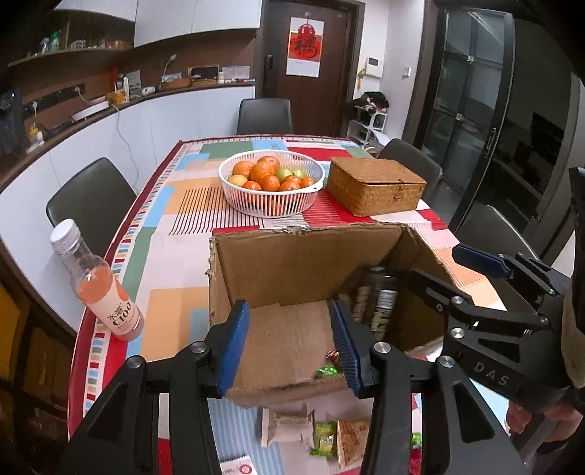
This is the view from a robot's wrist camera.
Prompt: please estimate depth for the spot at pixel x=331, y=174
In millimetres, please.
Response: 570 millimetres.

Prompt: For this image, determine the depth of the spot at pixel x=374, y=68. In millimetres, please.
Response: 1579 millimetres.

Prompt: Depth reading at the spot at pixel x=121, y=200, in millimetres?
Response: 647 millimetres.

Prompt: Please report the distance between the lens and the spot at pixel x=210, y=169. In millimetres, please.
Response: 672 millimetres.

